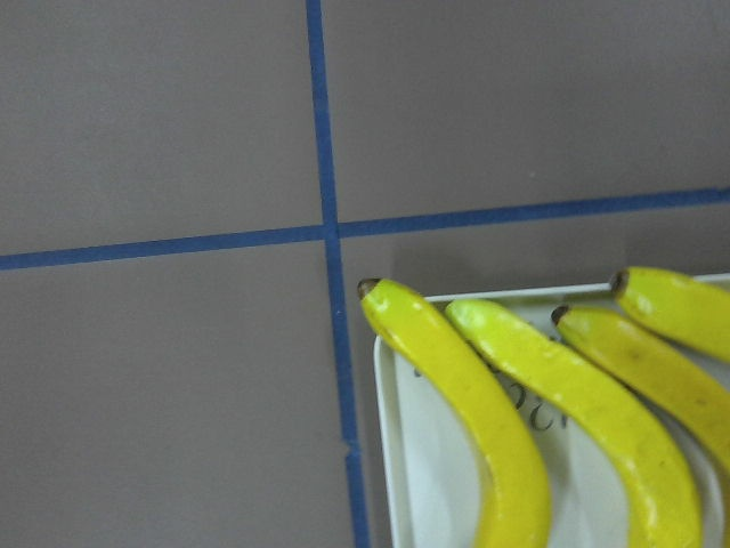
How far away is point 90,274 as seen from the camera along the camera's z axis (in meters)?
0.353

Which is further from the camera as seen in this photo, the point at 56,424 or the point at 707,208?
the point at 56,424

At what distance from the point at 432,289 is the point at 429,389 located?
2.41 inches

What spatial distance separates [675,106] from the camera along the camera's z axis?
0.319m

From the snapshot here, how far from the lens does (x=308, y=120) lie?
1.127 feet

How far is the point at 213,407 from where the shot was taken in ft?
1.107

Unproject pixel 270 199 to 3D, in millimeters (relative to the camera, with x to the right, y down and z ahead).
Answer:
(-61, -50, 343)

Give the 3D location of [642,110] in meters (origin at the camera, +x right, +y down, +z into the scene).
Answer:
(0.168, -0.101, 0.321)

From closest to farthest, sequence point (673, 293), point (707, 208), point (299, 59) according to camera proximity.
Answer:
1. point (673, 293)
2. point (707, 208)
3. point (299, 59)

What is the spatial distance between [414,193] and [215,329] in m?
0.154

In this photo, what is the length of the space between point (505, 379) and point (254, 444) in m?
0.160

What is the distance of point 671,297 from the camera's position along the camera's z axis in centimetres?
27.7

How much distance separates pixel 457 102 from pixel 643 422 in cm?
21.4

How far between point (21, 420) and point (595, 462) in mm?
367

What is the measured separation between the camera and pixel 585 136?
0.323 metres

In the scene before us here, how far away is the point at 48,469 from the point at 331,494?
0.189 meters

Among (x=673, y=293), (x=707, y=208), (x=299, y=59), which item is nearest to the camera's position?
(x=673, y=293)

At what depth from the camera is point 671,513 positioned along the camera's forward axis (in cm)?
27.6

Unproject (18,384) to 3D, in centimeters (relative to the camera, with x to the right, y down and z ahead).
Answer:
(-23.2, 7.2, 35.3)

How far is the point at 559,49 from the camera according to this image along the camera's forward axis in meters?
0.329

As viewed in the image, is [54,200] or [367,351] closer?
[367,351]

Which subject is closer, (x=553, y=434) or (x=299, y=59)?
(x=553, y=434)

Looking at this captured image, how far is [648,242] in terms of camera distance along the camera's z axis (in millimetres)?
316
